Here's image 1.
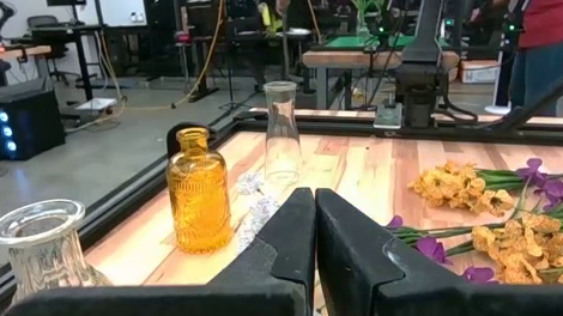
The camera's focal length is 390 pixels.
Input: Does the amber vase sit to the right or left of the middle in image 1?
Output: left
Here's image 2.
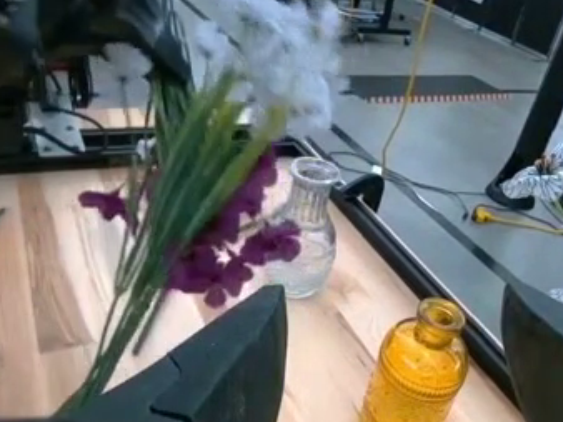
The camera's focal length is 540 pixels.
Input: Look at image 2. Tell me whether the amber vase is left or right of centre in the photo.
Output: right
